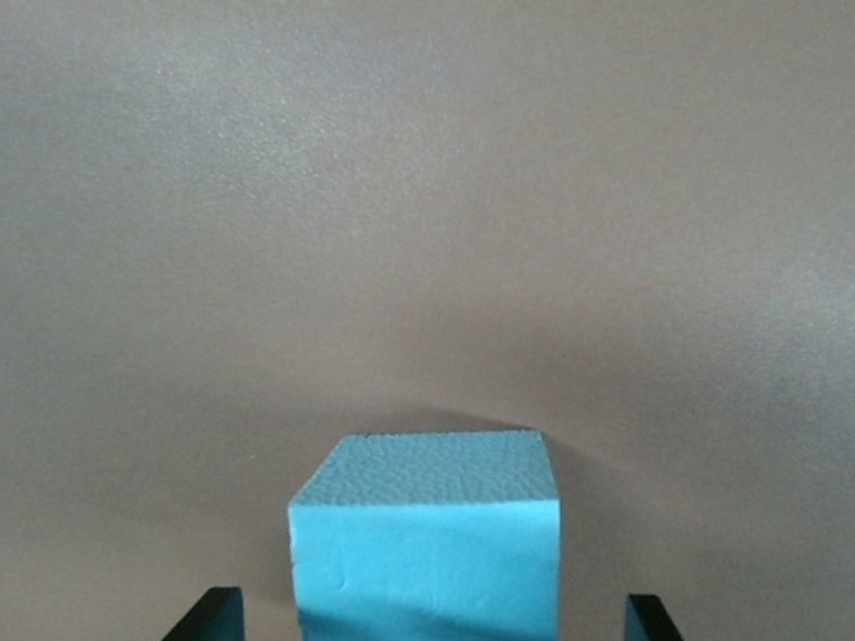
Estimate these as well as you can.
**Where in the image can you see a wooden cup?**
No wooden cup in view

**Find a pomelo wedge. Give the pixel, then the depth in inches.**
Not in frame

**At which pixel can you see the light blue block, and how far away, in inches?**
[430, 601], 5.5 inches

